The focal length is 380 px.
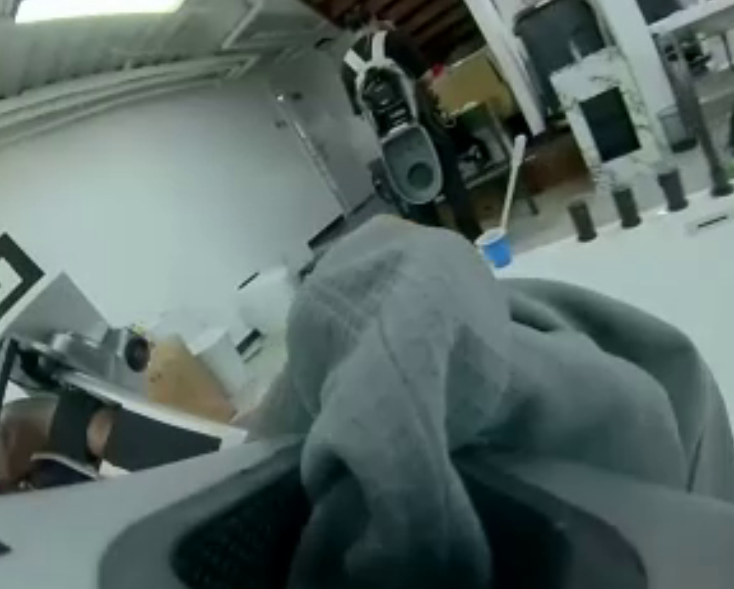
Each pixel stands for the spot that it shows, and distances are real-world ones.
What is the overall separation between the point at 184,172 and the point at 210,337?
5.363 feet

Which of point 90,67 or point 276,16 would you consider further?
point 276,16

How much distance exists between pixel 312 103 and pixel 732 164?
4.765 metres

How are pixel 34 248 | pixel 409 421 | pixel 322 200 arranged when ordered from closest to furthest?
pixel 409 421
pixel 34 248
pixel 322 200

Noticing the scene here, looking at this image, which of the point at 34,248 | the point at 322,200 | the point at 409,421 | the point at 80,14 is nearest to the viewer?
the point at 409,421

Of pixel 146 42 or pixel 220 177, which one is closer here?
pixel 146 42

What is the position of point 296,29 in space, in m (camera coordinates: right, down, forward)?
(-0.836, -2.995, 3.745)

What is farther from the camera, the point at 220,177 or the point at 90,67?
the point at 220,177

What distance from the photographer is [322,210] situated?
182.18 inches

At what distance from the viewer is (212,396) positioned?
227.6 cm

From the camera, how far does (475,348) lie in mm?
79

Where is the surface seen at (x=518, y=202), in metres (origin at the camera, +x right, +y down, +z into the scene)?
(1.160, -0.687, 2.748)

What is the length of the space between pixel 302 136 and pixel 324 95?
90.2 centimetres

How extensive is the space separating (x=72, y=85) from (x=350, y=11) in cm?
269.3

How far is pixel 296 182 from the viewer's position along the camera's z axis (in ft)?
14.369

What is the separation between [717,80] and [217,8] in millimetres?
3950

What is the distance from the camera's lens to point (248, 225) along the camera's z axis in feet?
12.194

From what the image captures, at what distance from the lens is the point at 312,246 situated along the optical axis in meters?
4.361

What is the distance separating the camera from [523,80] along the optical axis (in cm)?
255.5

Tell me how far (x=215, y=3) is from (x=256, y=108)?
4.849 feet

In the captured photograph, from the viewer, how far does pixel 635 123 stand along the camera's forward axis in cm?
183.7

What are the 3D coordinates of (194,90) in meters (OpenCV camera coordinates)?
(-1.820, -2.075, 3.487)

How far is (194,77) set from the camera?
11.147 ft
